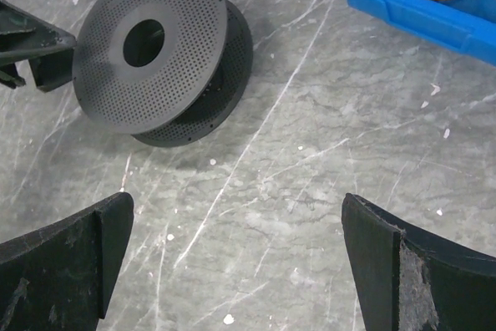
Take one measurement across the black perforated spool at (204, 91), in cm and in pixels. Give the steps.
Real size ≈ 16.1 cm
Endpoints: (167, 146), (248, 29)
Size in pixels = sqrt((248 - 167)^2 + (146 - 29)^2) = 142 px
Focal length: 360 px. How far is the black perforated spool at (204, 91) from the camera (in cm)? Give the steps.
Depth = focal length * real size / size in pixels = 360 * 16.1 / 142 = 40.8 cm
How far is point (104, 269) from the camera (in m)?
0.120
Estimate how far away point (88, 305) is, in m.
0.108
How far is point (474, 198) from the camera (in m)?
0.290
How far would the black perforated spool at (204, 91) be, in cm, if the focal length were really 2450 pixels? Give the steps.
Depth = focal length * real size / size in pixels = 2450 * 16.1 / 142 = 277.8 cm
